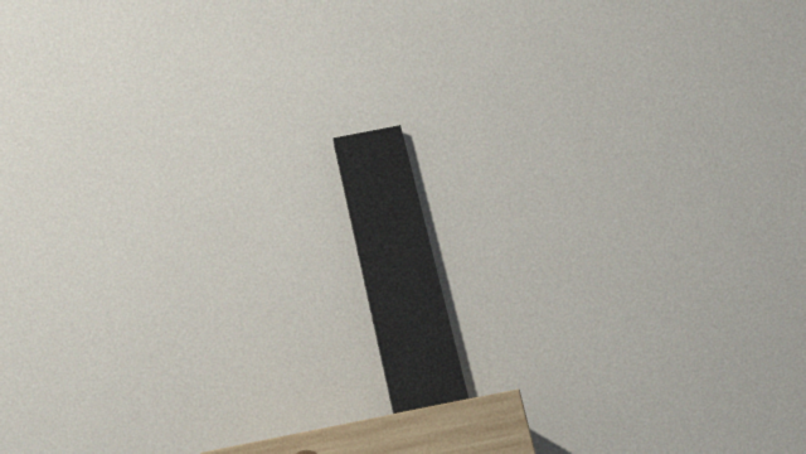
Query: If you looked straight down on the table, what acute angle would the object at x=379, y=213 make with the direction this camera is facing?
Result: 14°
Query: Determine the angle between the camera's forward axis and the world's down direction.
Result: 23°
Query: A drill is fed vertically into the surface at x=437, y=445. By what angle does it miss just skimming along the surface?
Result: 90°
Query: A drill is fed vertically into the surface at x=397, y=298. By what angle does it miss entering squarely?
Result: 0°
